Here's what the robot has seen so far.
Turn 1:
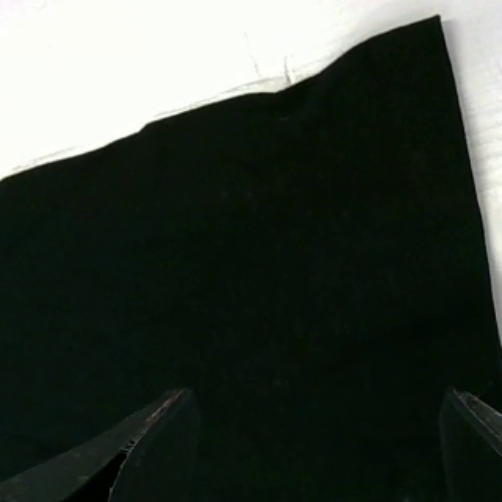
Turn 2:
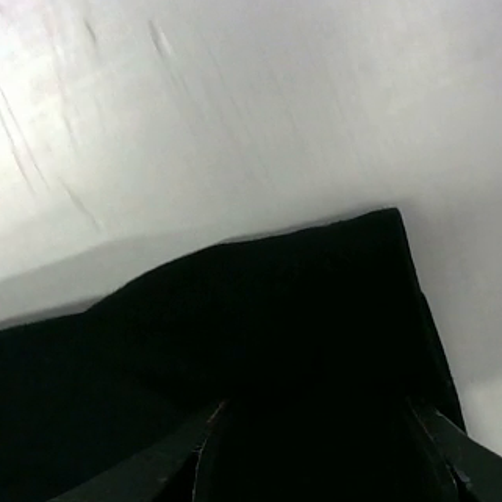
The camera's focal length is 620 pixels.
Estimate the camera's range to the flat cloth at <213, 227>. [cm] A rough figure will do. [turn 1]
22cm
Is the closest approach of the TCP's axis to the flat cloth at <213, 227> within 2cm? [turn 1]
no
